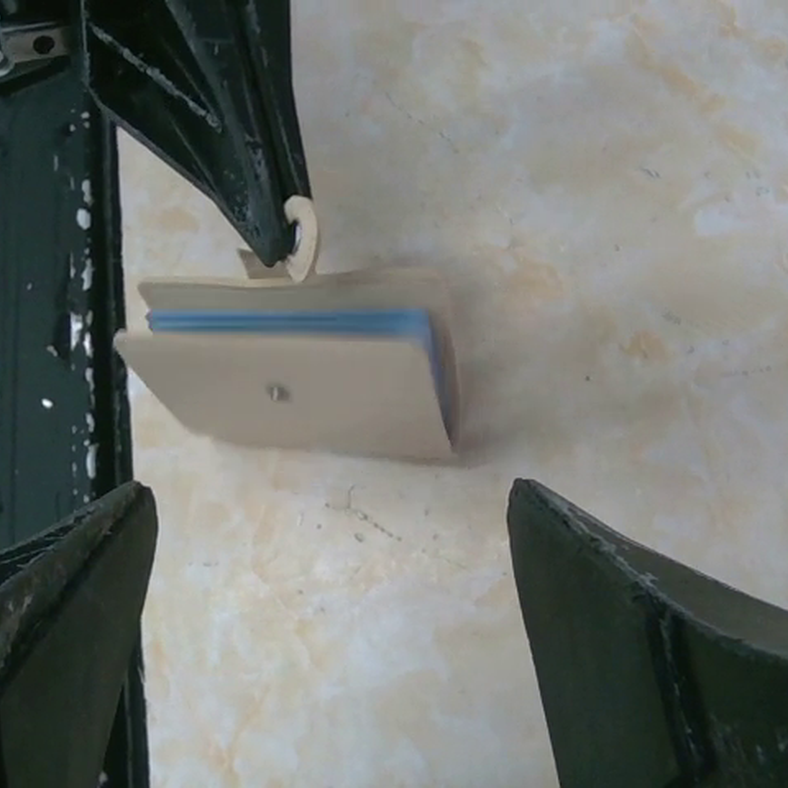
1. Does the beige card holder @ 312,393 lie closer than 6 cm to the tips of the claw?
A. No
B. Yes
A
